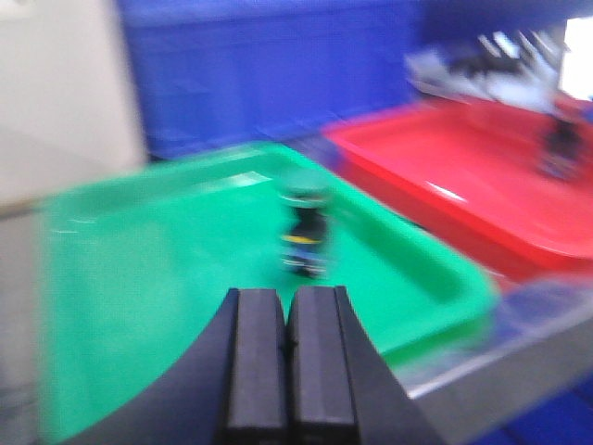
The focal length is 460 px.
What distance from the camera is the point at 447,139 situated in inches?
22.75

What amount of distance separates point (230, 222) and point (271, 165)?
112 millimetres

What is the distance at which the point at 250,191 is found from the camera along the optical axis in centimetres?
48.3

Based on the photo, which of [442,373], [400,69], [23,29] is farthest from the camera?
[400,69]

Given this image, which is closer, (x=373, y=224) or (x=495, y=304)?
(x=495, y=304)

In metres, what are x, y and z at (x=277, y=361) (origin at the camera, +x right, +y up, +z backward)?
(-0.001, -0.029, -0.083)

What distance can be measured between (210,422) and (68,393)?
0.203 metres

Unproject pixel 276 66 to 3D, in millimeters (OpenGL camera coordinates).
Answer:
(-12, 179, -600)

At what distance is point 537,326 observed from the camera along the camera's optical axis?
271 millimetres

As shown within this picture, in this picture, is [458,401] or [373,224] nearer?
[458,401]

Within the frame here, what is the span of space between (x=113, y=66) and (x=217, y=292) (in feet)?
1.012

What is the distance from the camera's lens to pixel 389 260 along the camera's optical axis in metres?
0.347

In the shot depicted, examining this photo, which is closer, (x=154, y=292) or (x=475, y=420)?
(x=475, y=420)

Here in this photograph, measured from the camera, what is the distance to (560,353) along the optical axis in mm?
284

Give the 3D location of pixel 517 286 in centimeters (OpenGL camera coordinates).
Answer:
(16.3, -5.9, -32.4)

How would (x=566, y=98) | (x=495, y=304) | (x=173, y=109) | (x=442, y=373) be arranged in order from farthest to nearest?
(x=173, y=109) → (x=566, y=98) → (x=495, y=304) → (x=442, y=373)

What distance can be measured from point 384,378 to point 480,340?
214mm

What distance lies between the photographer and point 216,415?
67 mm

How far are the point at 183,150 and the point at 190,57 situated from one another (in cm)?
11.6

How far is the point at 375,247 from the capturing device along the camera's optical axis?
0.361m

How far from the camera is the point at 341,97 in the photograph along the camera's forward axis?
664 mm

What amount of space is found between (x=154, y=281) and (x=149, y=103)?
27.2 centimetres

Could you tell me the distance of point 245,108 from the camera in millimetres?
603
